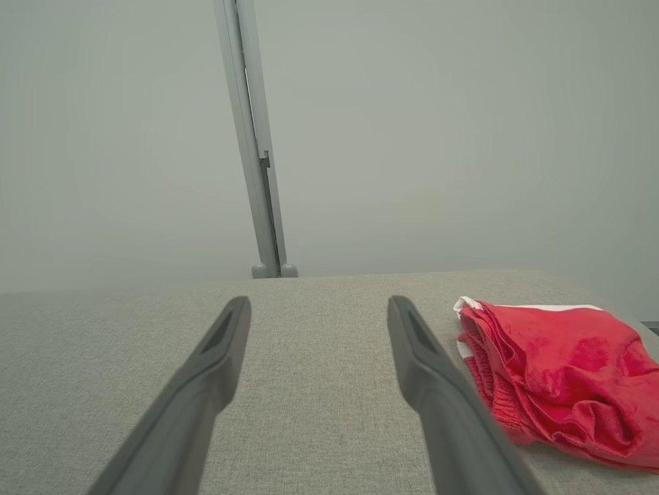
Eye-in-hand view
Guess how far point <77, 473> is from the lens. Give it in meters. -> 0.222 meters from the camera.
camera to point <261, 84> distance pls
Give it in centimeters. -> Close to 67.5 centimeters.
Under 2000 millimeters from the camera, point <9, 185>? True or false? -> true
